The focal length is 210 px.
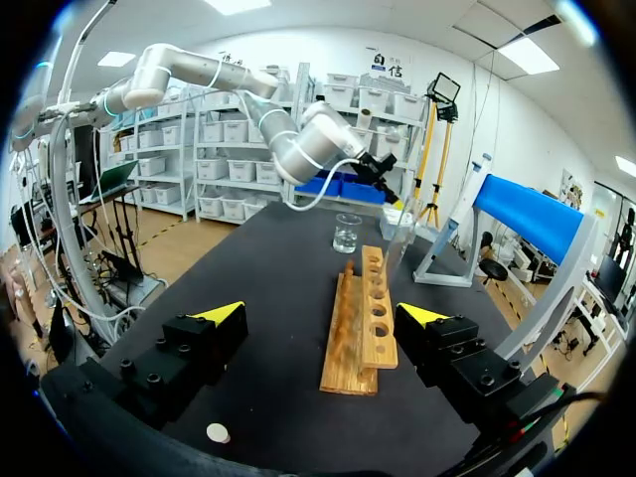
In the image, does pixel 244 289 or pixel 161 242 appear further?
pixel 161 242

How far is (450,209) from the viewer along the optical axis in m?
2.279

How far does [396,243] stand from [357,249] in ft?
1.048

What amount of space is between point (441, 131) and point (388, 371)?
252.6 cm

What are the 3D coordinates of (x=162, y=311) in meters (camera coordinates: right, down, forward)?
(-0.265, 0.131, 0.255)

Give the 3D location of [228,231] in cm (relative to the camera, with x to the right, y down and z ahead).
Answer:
(-105.4, -2.2, 218.6)

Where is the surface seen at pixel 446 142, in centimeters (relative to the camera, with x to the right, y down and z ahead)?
(121.1, -87.9, 164.3)

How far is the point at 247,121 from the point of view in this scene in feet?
5.781

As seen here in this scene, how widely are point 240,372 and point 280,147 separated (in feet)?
1.517

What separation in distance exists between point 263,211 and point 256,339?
0.539 m

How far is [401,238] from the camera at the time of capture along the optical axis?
8.73 inches

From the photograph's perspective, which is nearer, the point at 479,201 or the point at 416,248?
the point at 479,201

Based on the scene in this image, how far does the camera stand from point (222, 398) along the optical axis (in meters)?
0.163

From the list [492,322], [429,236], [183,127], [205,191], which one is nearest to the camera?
[492,322]

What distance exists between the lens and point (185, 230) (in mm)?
2062

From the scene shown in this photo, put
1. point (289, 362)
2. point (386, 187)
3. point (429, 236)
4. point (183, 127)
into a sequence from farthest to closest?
1. point (183, 127)
2. point (429, 236)
3. point (386, 187)
4. point (289, 362)

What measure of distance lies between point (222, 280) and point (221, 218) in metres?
2.087

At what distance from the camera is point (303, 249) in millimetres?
511

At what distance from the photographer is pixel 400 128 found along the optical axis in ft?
4.919

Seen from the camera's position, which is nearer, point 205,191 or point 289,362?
point 289,362

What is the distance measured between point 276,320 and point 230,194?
2342mm

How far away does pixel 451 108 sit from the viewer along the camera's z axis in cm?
143.3

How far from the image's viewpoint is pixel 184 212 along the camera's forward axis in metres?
2.233
